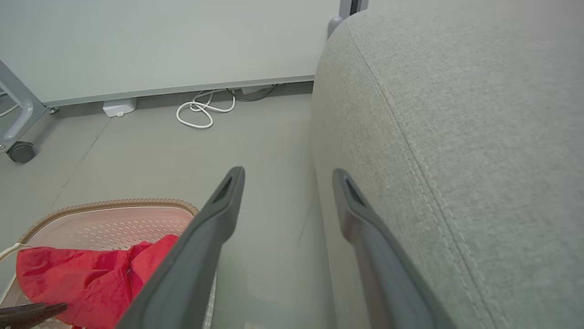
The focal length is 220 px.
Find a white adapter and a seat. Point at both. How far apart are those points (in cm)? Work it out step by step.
White adapter: at (119, 106), depth ≈ 72.5 cm
Seat: at (456, 137), depth ≈ 14.4 cm
Gap in the image plane ≈ 69.6 cm
Depth gap = 72.5 − 14.4 = 58.1 cm
Straight-line distance = √(gap in the image plane² + depth gap²) = √(69.6² + 58.1²) = 90.7 cm
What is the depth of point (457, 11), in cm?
25.5
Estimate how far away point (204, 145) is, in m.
0.638
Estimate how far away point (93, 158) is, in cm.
62.1
